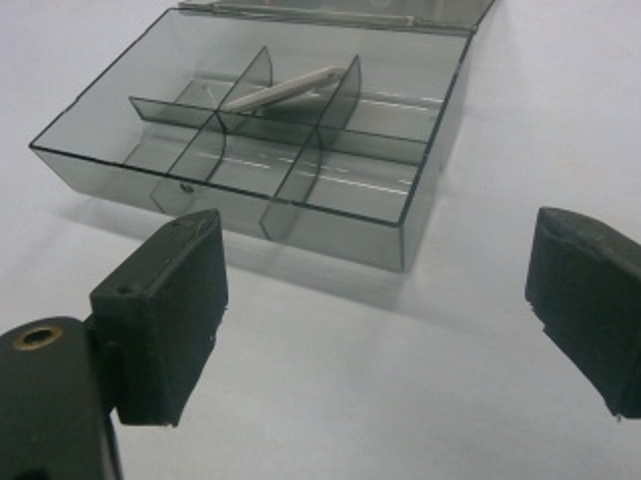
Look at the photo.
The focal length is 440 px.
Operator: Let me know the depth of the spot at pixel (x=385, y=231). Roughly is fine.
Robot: about 15 cm
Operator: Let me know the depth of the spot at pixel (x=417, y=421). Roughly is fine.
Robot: about 15 cm
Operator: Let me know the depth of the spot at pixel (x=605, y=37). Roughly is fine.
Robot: about 26 cm
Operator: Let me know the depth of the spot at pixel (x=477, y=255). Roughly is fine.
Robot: about 19 cm
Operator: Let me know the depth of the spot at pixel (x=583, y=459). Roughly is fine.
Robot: about 14 cm
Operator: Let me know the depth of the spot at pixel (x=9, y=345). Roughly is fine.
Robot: about 7 cm
